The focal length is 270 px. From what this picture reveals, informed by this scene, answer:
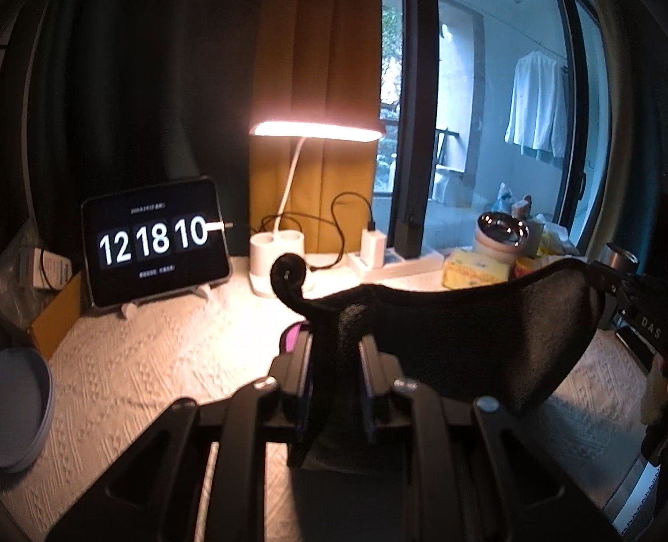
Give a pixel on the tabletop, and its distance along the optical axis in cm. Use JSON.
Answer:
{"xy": [158, 356], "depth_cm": 27.0}

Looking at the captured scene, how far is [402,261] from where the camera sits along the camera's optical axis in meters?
0.493

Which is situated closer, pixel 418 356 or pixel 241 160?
pixel 418 356

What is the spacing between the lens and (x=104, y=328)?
11.26 inches

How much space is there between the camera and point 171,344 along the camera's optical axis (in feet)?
0.962

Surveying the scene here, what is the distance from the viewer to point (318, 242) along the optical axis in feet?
1.726

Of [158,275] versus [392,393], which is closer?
[392,393]

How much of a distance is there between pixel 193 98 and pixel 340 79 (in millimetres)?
241

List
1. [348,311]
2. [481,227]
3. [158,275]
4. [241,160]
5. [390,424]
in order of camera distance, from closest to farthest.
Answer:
1. [390,424]
2. [348,311]
3. [158,275]
4. [241,160]
5. [481,227]

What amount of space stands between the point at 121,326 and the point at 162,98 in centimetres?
35.4

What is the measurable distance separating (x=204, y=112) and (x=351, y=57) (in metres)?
0.254

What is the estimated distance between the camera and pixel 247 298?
1.325 feet

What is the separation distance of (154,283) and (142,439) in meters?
0.383

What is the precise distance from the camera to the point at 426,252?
1.743 ft

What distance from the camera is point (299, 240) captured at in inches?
17.50

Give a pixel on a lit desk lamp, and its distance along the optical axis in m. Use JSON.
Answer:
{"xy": [261, 254], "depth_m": 0.425}

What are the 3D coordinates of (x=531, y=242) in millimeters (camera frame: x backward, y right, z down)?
(-504, 463, -65)

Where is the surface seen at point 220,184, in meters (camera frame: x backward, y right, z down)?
(-0.432, -0.201, -0.153)

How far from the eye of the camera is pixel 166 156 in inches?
13.76
